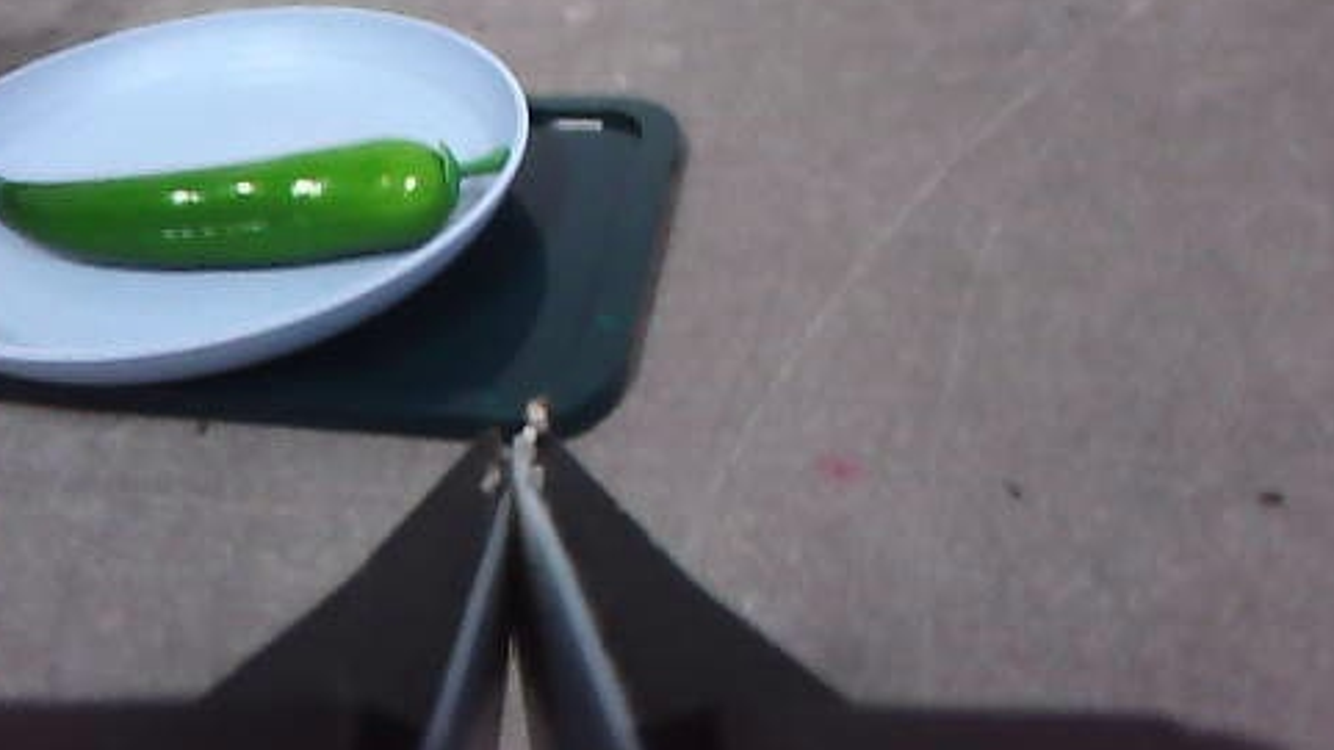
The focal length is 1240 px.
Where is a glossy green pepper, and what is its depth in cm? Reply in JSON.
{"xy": [231, 203], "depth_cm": 34.9}
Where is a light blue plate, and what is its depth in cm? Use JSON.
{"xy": [65, 103], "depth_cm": 43.4}
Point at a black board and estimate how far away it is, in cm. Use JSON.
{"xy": [577, 244], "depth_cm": 36.7}
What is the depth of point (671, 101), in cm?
43.6
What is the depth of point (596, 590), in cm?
9.4
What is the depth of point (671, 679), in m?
0.08
